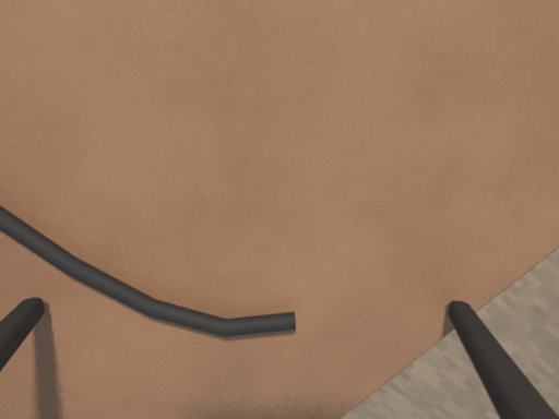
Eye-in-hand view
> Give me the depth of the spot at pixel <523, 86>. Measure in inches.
About 4 inches.
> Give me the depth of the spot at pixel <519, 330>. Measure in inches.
About 49 inches.
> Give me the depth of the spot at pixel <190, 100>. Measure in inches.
About 4 inches.
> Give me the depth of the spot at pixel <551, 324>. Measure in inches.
About 49 inches.
